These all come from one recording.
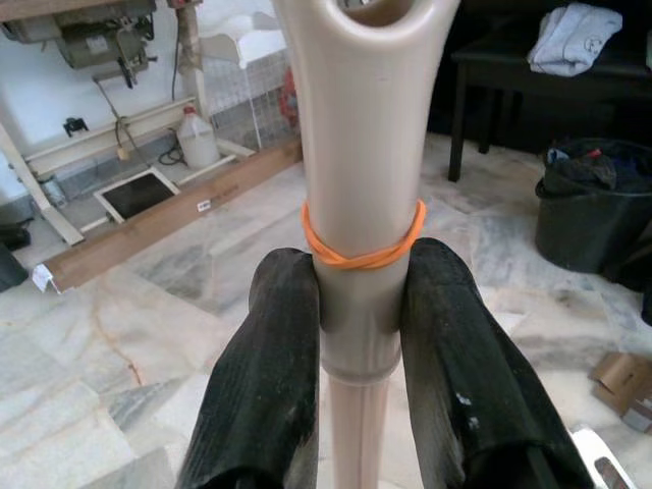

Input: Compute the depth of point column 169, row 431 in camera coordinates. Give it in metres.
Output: 0.876 m
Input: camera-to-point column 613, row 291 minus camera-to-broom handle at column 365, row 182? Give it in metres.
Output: 0.949 m
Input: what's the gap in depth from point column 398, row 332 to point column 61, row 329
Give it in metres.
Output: 1.028 m
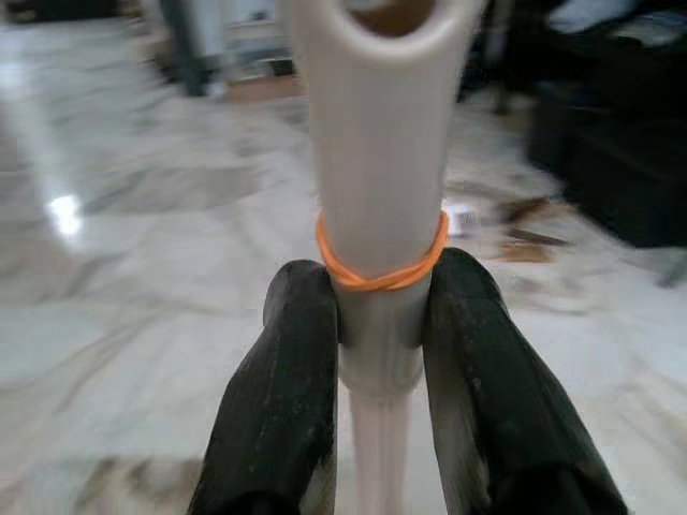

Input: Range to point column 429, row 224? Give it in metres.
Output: 0.071 m
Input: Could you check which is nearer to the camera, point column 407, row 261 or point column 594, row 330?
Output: point column 407, row 261
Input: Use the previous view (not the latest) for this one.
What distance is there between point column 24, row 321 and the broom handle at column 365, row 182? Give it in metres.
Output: 1.416 m
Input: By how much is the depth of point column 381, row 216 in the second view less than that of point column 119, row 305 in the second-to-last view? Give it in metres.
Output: 1.108 m
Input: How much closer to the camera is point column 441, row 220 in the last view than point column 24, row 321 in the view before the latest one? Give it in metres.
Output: 1.088 m
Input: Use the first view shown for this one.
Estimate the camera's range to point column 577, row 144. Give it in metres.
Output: 1.043 m
